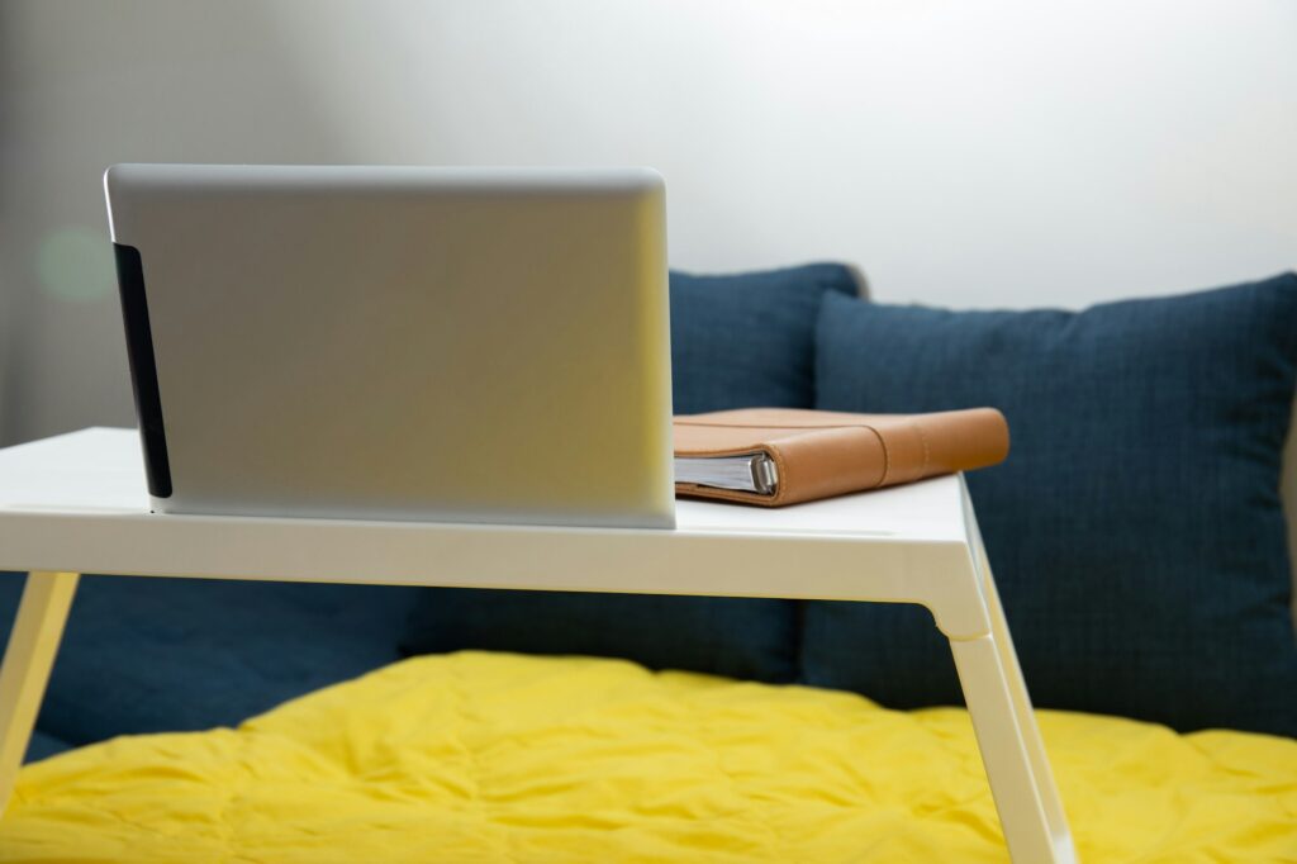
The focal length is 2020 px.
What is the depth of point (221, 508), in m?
0.883
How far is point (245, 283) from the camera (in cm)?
85.6
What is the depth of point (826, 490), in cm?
95.7
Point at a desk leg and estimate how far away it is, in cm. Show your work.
Position in the image: (1011, 735)
Endpoints: (974, 525), (1041, 859)
Span in pixels = √((1041 − 974)² + (859 − 525)²) = 341 px
Real span ≈ 14.5 cm
Depth = focal length × real span ÷ span in pixels = 2020 × 14.5 ÷ 341 = 85.9 cm
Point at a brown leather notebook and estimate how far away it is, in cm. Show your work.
Position in the image: (827, 451)
Endpoints: (678, 460), (1007, 441)
Span in pixels = √((1007 − 678)² + (460 − 441)²) = 330 px
Real span ≈ 16.0 cm
Depth = focal length × real span ÷ span in pixels = 2020 × 16.0 ÷ 330 = 97.9 cm
